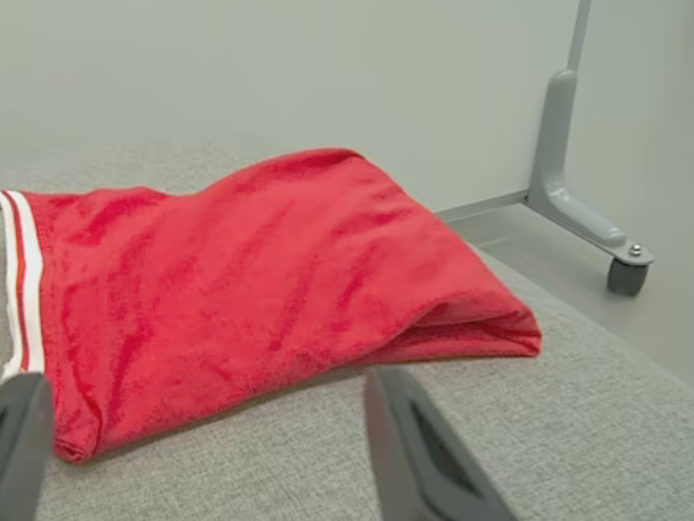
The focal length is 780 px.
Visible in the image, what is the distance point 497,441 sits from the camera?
0.288m

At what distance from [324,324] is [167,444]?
7.8 cm

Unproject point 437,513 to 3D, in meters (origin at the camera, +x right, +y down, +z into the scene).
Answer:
(0.009, 0.027, 0.084)

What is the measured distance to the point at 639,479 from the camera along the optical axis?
0.920 feet

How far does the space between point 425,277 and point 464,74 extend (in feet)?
2.505

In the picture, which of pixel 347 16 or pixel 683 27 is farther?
pixel 683 27

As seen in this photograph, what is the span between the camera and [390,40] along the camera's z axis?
968 millimetres

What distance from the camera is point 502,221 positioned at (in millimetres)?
1316

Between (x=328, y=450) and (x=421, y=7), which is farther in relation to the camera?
(x=421, y=7)

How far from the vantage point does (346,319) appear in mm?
312

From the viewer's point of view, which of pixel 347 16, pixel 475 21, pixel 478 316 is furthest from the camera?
pixel 475 21

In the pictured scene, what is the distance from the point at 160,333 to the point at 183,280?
3.2cm

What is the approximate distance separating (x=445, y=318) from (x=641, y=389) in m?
0.080

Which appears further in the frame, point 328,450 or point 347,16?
point 347,16

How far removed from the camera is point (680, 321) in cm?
118.5

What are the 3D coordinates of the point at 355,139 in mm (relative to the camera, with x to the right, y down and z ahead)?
(7, -148, 1005)

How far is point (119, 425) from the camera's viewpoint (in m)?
0.252

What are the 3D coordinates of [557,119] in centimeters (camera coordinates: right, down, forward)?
(28.0, -19.0, 117.2)

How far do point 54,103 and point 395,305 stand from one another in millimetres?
582

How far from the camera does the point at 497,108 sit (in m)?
1.108

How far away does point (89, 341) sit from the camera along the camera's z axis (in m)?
0.268

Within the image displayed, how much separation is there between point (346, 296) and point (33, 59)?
56.6 centimetres

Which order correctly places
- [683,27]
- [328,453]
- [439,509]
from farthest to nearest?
1. [683,27]
2. [328,453]
3. [439,509]
